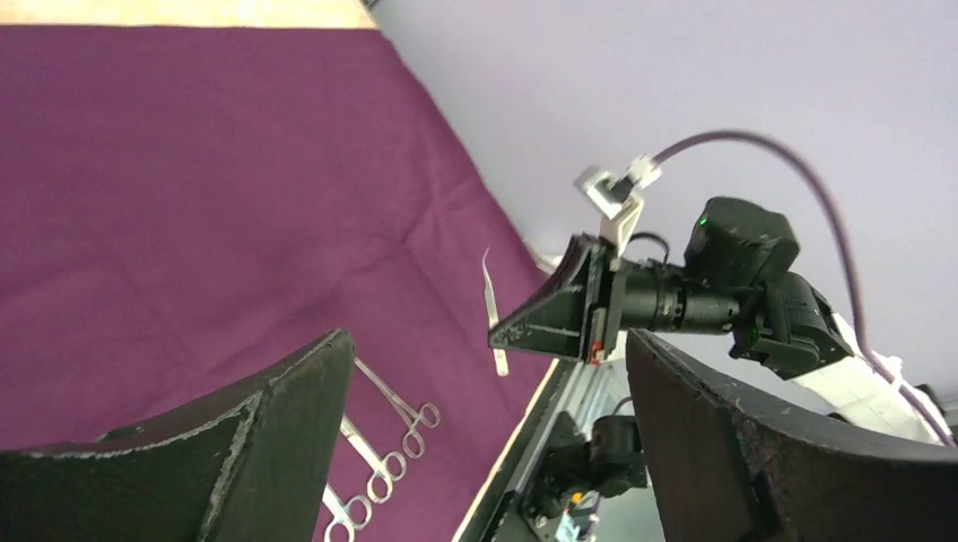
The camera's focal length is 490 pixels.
Is the target, the purple cloth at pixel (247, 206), left or right of where the fingers are? Answer: The answer is left.
